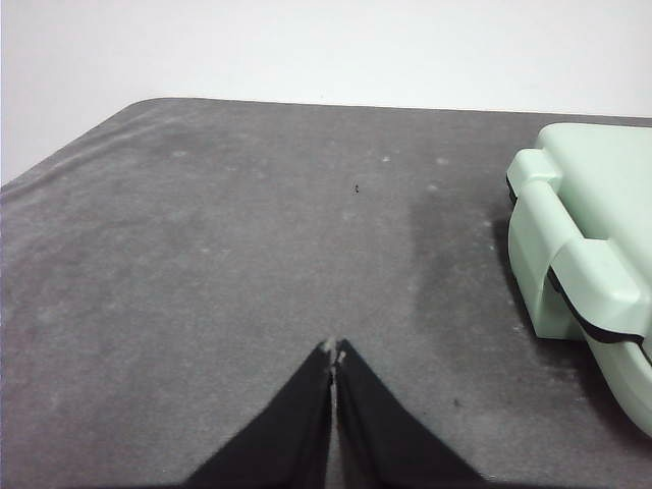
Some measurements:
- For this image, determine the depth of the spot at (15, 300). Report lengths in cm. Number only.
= 31.7
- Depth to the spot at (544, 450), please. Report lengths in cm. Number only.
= 22.6
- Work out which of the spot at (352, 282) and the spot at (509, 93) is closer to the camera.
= spot at (352, 282)
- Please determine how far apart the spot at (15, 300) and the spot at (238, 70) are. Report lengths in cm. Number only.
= 46.9
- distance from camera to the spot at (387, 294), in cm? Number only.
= 32.3
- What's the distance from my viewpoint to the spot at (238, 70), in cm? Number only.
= 67.6
